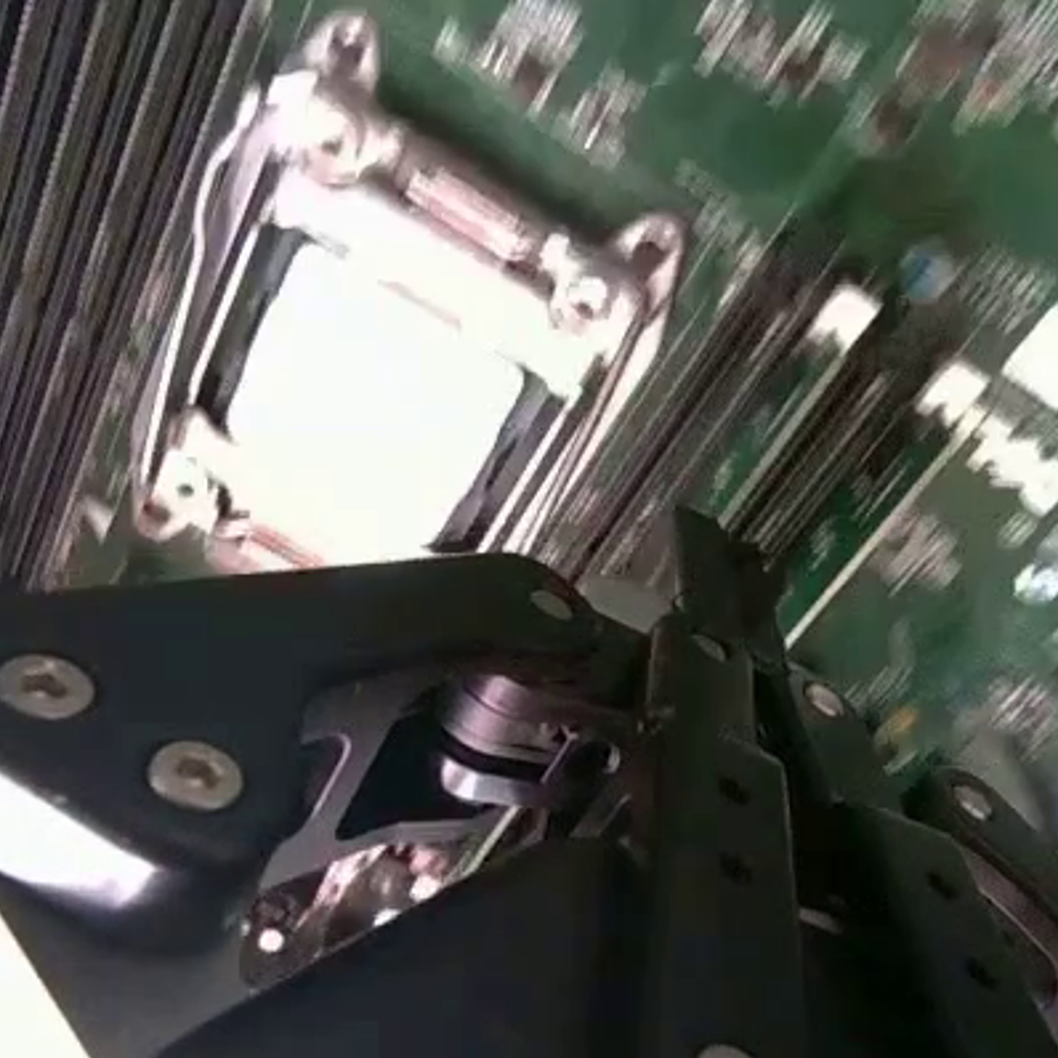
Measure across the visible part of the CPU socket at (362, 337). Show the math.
True span ≈ 7.7 cm
Edge pixels: (194, 240), (589, 469)
Apparent span = √((589 − 194)² + (469 − 240)²) = 457 px
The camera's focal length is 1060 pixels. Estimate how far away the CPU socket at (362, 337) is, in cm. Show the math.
Distance from the camera = focal length × true span ÷ apparent span = 1060 × 7.7 ÷ 457 = 17.9 cm
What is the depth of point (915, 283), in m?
0.170
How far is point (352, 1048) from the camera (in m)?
0.064
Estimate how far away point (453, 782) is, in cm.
11.1
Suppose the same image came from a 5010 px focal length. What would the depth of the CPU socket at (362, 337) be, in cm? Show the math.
Distance from the camera = focal length × true span ÷ apparent span = 5010 × 7.7 ÷ 457 = 84.4 cm
